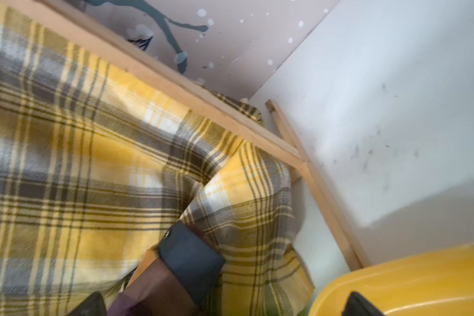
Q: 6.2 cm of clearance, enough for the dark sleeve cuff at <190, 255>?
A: Yes.
